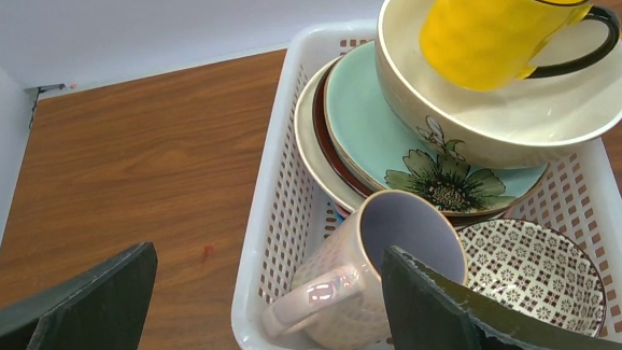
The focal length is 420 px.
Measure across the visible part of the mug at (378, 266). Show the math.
Physical span ≈ 13.6 cm
Edges: (286, 332), (446, 218)
Span in pixels = √((446 - 286)² + (332 - 218)²) = 196 px
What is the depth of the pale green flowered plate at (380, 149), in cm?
34.3
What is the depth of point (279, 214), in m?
0.348
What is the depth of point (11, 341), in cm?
7.2
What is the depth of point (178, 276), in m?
0.418
